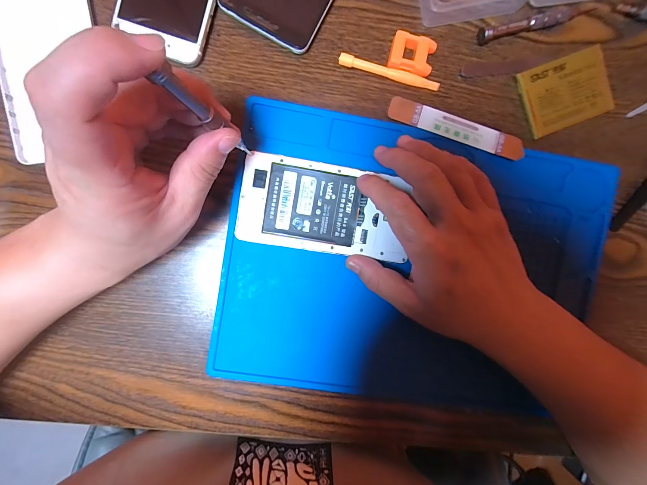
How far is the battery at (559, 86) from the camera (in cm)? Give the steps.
Edges: (523, 108), (608, 76)
Actual size across the line of sight ≈ 7.5 cm
Size in the image = √((608 − 523)² + (108 − 76)²) = 91 px
Focal length ≈ 290 px
Depth = focal length × actual size / size in the image = 290 × 7.5 / 91 = 23.9 cm
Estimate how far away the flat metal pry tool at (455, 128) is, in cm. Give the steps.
Edges: (389, 105), (524, 152)
Actual size across the line of sight ≈ 11.8 cm
Size in the image = √((524 − 389)² + (152 − 105)²) = 143 px
Depth = focal length × actual size / size in the image = 290 × 11.8 / 143 = 23.9 cm
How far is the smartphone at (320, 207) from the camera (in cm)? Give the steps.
Edges: (234, 229), (406, 255)
Actual size across the line of sight ≈ 13.9 cm
Size in the image = √((406 − 234)² + (255 − 229)²) = 174 px
Depth = focal length × actual size / size in the image = 290 × 13.9 / 174 = 23.2 cm
